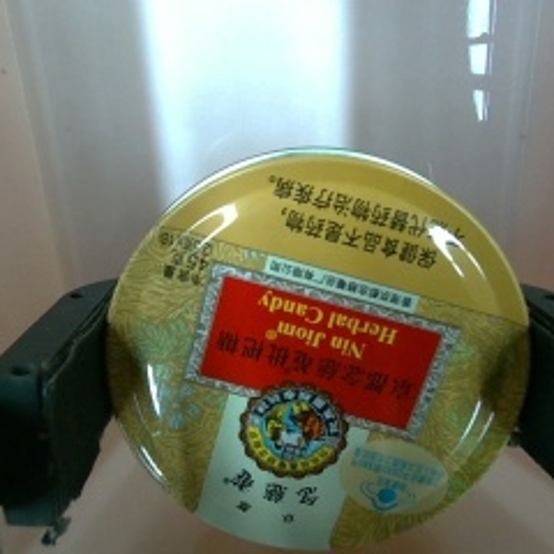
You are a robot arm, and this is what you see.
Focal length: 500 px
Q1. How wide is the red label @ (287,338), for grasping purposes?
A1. 1.2 centimeters

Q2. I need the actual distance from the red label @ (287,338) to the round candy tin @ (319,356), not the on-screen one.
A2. 0.5 centimeters

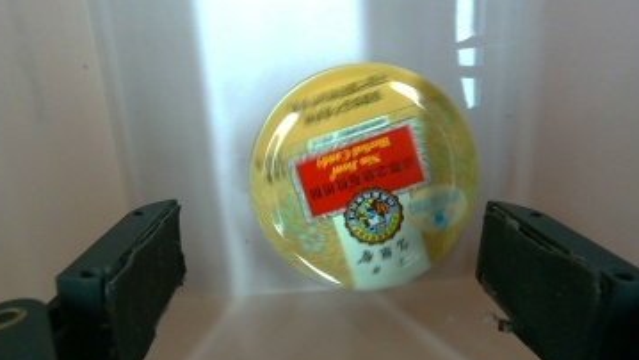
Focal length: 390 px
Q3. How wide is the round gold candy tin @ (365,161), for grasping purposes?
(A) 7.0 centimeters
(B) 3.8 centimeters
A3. A

